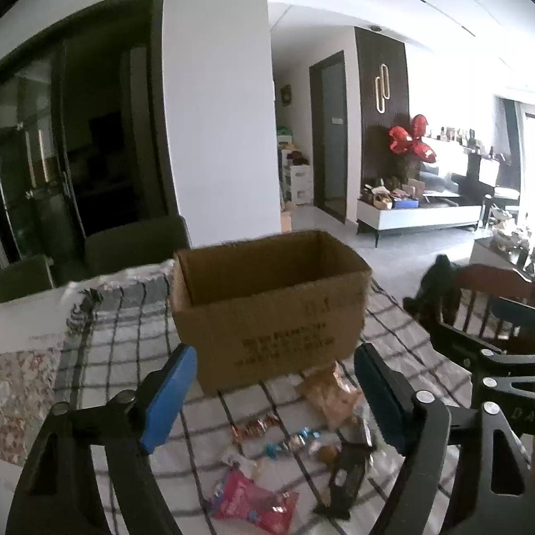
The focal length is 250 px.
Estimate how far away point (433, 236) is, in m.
2.59
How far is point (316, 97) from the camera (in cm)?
276.4
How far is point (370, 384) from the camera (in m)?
0.10
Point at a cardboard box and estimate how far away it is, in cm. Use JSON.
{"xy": [269, 307], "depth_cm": 26.1}
